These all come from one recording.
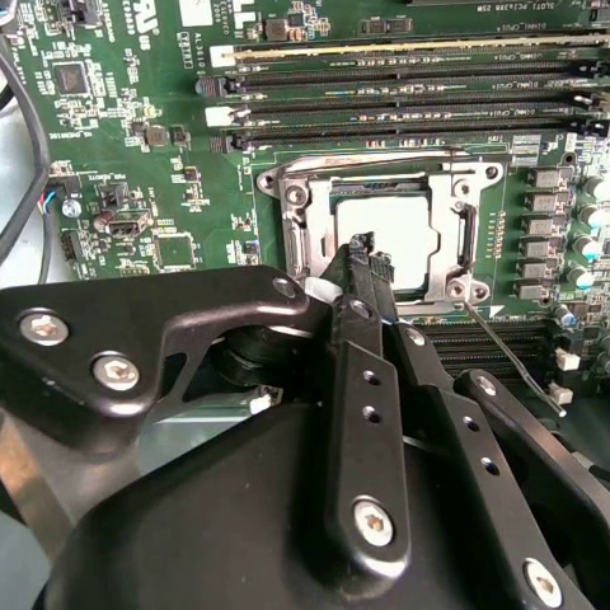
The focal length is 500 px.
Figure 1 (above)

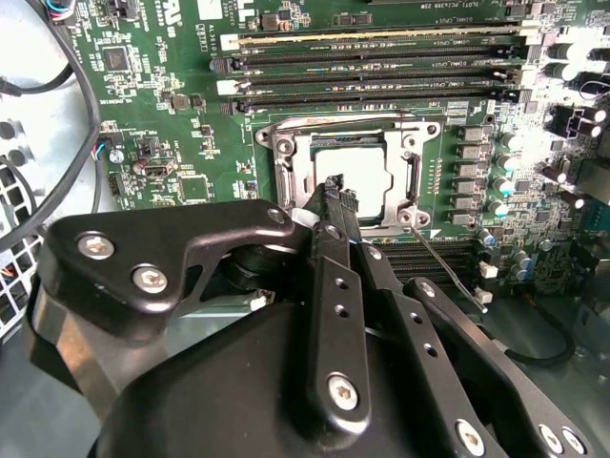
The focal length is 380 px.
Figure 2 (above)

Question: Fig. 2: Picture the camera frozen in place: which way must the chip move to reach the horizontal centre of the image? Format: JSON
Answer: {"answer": "right"}

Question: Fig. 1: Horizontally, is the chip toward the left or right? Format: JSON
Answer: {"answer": "left"}

